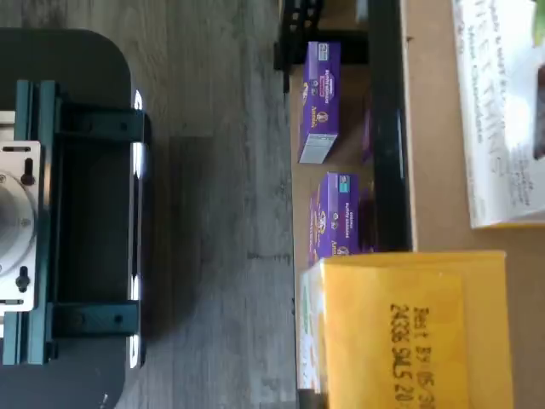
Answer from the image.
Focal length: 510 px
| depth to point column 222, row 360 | 0.97 m. |
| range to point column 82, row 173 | 0.66 m. |
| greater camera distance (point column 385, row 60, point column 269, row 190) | Point column 269, row 190. |
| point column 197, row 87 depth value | 1.05 m. |
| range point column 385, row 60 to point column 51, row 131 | 0.43 m. |
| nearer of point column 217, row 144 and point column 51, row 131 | Point column 51, row 131. |
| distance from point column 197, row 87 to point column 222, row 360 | 0.54 m. |
